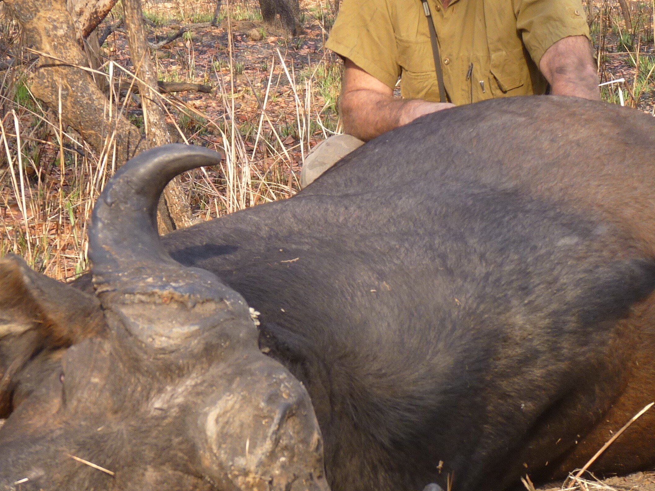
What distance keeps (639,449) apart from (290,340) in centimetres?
137

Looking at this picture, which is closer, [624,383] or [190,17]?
[624,383]

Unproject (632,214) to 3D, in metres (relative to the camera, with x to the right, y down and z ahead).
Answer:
(0.89, -0.09, 3.46)

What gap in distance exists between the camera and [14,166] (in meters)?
6.36

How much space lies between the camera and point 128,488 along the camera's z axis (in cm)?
249

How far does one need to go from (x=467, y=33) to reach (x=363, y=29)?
0.43m

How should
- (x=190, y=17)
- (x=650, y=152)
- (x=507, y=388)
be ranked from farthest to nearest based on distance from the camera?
(x=190, y=17)
(x=650, y=152)
(x=507, y=388)

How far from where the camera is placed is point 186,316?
2430 mm

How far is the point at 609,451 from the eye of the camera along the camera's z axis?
3.48 meters

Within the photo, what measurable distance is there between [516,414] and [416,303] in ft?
1.30

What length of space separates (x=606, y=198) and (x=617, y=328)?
0.44 meters

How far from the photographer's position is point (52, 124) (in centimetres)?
543

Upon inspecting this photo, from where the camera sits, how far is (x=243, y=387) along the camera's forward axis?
7.82 feet

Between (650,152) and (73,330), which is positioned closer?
(73,330)

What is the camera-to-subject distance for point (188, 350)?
2.42 metres

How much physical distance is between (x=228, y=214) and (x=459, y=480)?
126 centimetres

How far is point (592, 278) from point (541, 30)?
5.15 feet

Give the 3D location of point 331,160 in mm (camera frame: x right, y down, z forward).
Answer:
(15, -363, 5005)

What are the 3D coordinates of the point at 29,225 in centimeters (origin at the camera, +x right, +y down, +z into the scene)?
(-144, -10, 561)

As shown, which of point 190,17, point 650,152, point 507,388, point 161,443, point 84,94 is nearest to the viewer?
point 161,443

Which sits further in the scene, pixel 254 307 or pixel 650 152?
pixel 650 152

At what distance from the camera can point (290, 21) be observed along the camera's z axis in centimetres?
1314

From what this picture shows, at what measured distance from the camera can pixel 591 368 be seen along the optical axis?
3.22 metres
